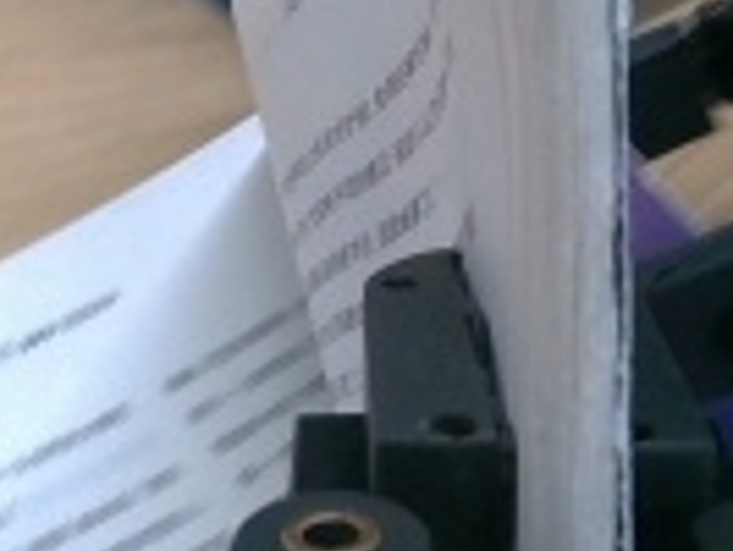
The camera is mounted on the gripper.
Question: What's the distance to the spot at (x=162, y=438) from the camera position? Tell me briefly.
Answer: I'd say 20.1 cm.

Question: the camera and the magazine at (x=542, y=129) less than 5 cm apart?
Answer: no

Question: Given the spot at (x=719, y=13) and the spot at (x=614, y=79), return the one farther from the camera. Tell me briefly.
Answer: The spot at (x=719, y=13) is further.

